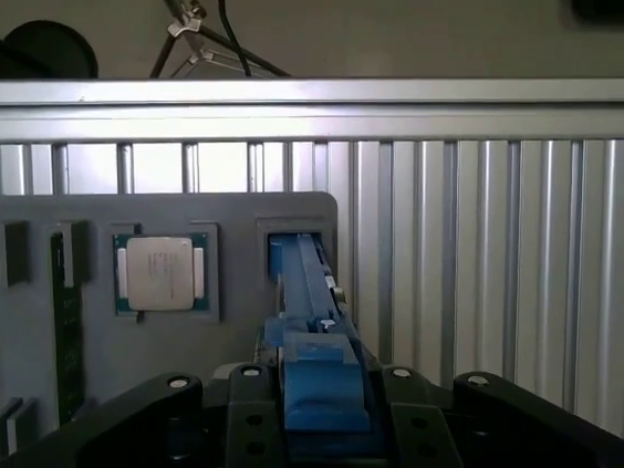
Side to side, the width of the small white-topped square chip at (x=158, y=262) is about 0.036 m.
